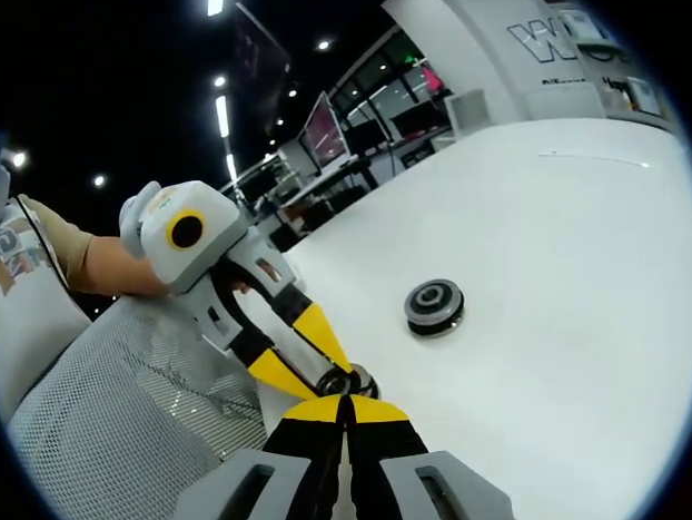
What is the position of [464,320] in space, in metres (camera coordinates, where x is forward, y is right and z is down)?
(0.143, 0.081, 0.040)

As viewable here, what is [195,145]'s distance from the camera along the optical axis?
2.71m

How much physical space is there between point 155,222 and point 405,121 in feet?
10.55

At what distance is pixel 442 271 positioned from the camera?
20.1 cm

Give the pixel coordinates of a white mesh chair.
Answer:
[109,408]

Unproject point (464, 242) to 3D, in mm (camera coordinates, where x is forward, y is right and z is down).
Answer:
(219, 120, -20)

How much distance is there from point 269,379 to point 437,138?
6.847 feet

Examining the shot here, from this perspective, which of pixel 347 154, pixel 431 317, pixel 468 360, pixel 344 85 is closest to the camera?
pixel 468 360

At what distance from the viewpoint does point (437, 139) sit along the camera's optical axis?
5.509 feet

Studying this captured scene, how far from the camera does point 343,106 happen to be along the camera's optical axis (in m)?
3.63

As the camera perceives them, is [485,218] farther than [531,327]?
Yes

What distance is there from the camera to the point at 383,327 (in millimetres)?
181

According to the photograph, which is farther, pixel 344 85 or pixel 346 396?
pixel 344 85

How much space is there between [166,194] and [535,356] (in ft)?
0.82

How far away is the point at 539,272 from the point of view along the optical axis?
0.13 m

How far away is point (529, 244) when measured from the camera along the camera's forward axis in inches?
6.33

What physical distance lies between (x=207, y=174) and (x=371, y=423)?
190.72 inches

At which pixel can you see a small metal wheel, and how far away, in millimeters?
[356, 382], 126 millimeters

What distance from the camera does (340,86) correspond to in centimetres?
322.6
